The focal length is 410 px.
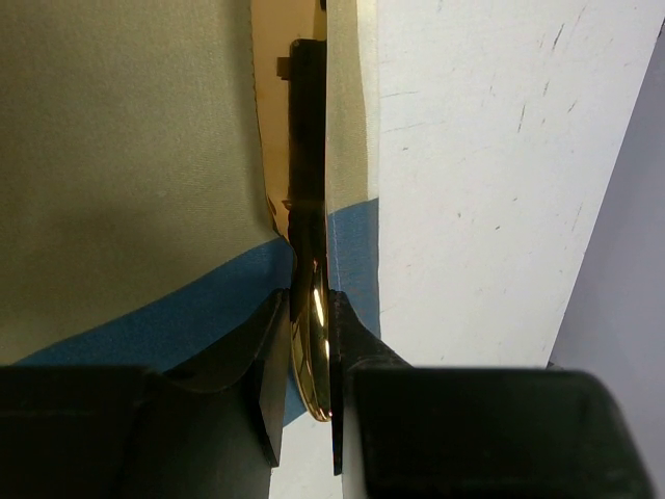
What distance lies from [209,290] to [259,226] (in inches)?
1.07

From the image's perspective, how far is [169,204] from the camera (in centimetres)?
11.5

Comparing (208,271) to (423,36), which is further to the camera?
(423,36)

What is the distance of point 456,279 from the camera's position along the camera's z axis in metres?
0.253

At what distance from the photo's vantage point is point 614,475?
0.029 m

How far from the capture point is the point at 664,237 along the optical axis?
0.406 metres

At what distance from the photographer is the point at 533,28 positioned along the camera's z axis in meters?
0.200

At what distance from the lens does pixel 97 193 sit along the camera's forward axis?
0.102 metres

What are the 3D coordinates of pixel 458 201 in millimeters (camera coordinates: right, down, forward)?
(72, -28, 219)

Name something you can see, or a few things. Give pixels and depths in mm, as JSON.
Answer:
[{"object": "gold knife", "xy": [312, 343], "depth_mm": 156}]

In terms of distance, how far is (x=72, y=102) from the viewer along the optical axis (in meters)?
0.091

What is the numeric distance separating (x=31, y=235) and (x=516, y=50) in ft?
0.706

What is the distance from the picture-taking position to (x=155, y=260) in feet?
0.391

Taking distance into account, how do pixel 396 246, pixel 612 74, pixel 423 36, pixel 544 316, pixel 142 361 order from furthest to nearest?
pixel 544 316, pixel 612 74, pixel 396 246, pixel 423 36, pixel 142 361

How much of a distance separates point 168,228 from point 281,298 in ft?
0.132

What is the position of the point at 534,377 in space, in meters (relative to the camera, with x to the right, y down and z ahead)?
(0.018, 0.010, 0.034)

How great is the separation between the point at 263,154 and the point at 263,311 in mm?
47

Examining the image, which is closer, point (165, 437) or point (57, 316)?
point (165, 437)
